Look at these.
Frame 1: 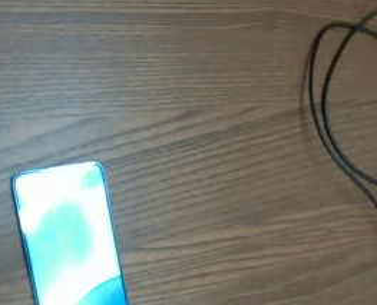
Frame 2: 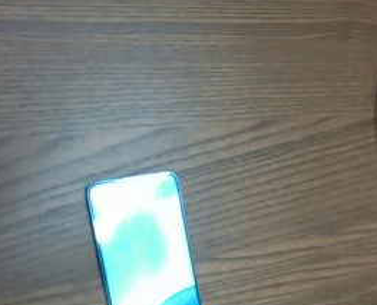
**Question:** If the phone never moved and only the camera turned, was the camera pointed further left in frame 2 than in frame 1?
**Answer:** yes

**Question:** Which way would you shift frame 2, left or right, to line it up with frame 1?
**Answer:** left

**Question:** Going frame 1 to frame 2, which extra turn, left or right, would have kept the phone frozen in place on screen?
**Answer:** right

